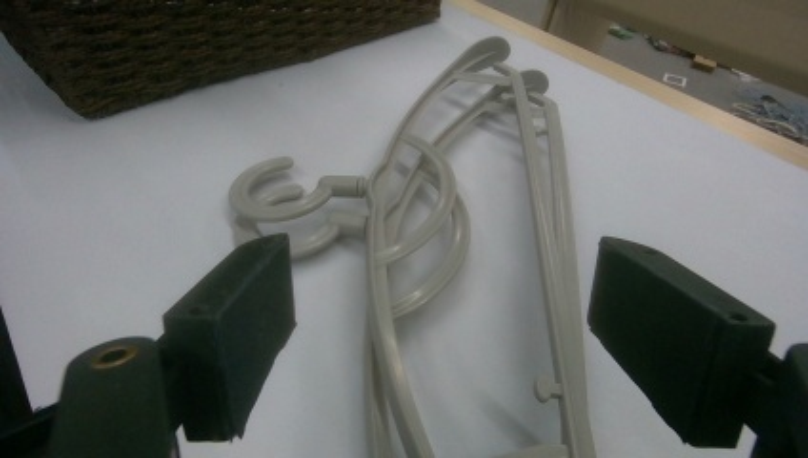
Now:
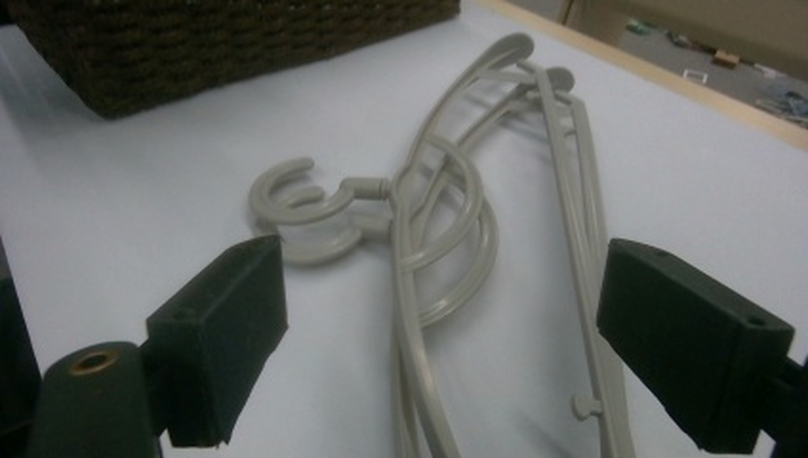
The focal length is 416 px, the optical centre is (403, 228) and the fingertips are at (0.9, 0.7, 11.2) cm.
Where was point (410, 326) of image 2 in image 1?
[383, 317]
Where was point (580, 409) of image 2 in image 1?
[541, 392]
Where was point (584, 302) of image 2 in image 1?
[549, 293]
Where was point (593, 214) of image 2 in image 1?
[561, 211]
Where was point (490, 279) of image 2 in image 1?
[462, 272]
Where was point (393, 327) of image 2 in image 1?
[367, 318]
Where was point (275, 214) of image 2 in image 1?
[255, 212]
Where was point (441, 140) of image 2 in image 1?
[417, 139]
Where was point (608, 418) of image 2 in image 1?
[567, 400]
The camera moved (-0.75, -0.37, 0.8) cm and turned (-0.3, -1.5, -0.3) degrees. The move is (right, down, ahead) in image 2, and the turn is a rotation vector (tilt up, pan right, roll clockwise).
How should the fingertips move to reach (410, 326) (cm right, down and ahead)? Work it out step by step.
Match in image 1: (383, 317)
Lens distortion: small
Without the rotation = (383, 317) rotated by (0.3, 1.5, 0.3) degrees = (393, 315)
Disparity in x = 393 - 410 = -17 px
Pixels from centre = 393 - 403 = -10 px
Depth = (focal length * move right - pixels from centre * move ahead) / disparity = (416 * (-0.75) - (-10) * 0.8) / (-17) = (-312 - (-8)) / (-17) = -304 / (-17) = 17.9 cm
Right of the camera = (x - centre x) * depth / focal length = (410 - 403) * 17.9 / 416 = 0.3 cm
Down from the camera = (y - centre y) * depth / focal length = (326 - 228) * 17.9 / 416 = 4.2 cm
Offset = (right, down, depth) - fingertips = (0.3, 4.2, 17.9) - (0.9, 0.7, 11.2) = (-0.6, 3.5, 6.7) cm
Would the fingertips close on that exact spot? no
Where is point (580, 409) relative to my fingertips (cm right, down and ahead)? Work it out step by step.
Match in image 1: (541, 392)
Lens distortion: small
Without the rotation = (541, 392) rotated by (0.3, 1.5, 0.3) degrees = (552, 392)
Disparity in x = 552 - 580 = -28 px
Pixels from centre = 552 - 403 = 149 px
Depth = (focal length * move right - pixels from centre * move ahead) / disparity = (416 * (-0.75) - 149 * 0.8) / (-28) = (-312 - 119.2) / (-28) = -431.2 / (-28) = 15.4 cm
Right of the camera = (x - centre x) * depth / focal length = (580 - 403) * 15.4 / 416 = 6.6 cm
Down from the camera = (y - centre y) * depth / focal length = (409 - 228) * 15.4 / 416 = 6.7 cm
Offset = (right, down, depth) - fingertips = (6.6, 6.7, 15.4) - (0.9, 0.7, 11.2) = (5.7, 6.0, 4.2) cm
Would the fingertips close on that exact spot? no
